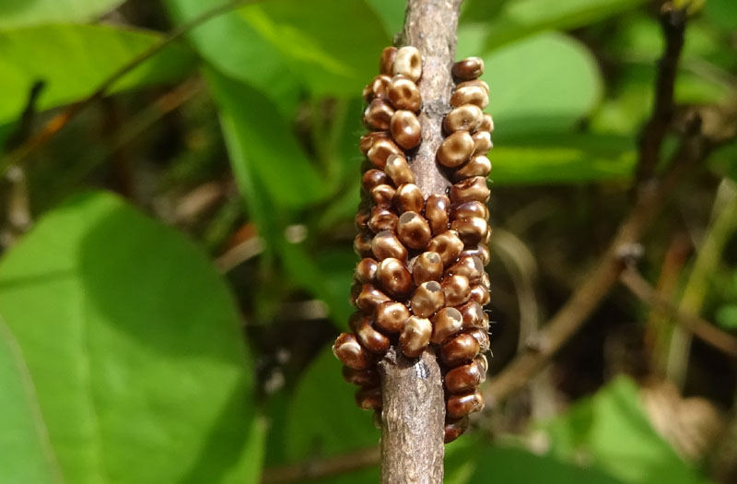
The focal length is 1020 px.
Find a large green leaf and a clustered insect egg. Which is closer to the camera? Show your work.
Large green leaf: pixel (541, 83), depth: about 9.1 cm
Clustered insect egg: pixel (421, 237), depth: about 5.3 cm
Comparison: 5.3 < 9.1
Closer to the camera: clustered insect egg
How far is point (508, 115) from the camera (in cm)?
8.9
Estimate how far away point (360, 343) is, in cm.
5.2
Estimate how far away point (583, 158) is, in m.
0.08
